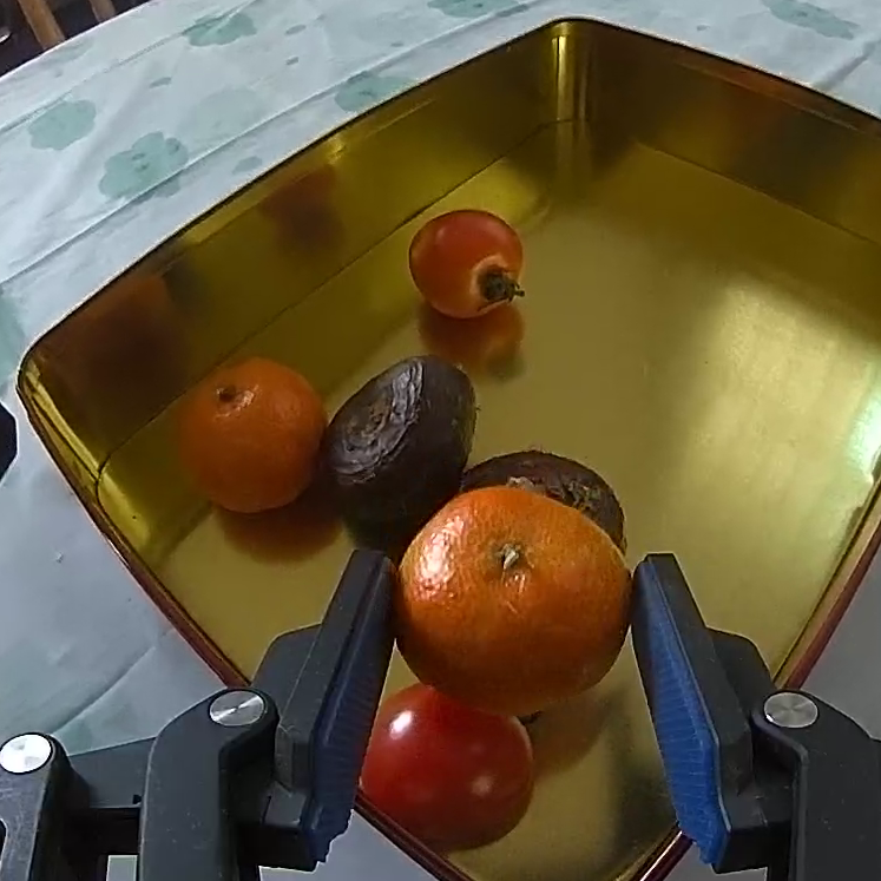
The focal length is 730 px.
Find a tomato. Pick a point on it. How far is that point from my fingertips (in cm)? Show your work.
Where the fingertips would meet: at (514, 582), depth ≈ 12.9 cm
Tomato: at (469, 256), depth ≈ 19.5 cm
Ahead = object depth − fingertip depth = 19.5 − 12.9 = 6.6 cm
Right of the fingertips ≈ -1.2 cm
Down from the fingertips ≈ -7.1 cm
Distance = √(ahead² + right² + down²) = √(6.6² + (-1.2)² + (-7.1)²) = 9.8 cm
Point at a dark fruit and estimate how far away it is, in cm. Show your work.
Location: (495, 468)
Edges: (481, 462), (623, 514)
Span in pixels = √((623 − 481)² + (514 − 462)²) = 151 px
Actual span ≈ 3.2 cm
Depth = focal length × actual span / span in pixels = 730 × 3.2 / 151 = 15.5 cm
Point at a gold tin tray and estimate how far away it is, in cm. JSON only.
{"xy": [751, 267], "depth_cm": 22.4}
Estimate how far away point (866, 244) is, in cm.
22.9
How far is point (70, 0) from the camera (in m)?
1.629
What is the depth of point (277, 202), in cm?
19.1
